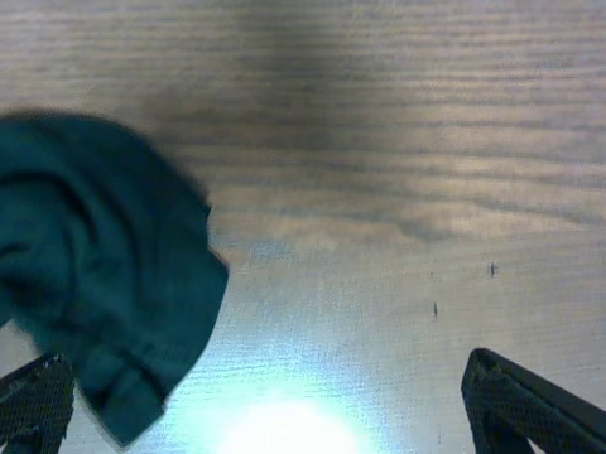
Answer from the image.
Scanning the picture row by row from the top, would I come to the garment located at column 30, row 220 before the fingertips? Yes
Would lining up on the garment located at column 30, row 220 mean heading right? No
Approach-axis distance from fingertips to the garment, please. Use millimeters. 91
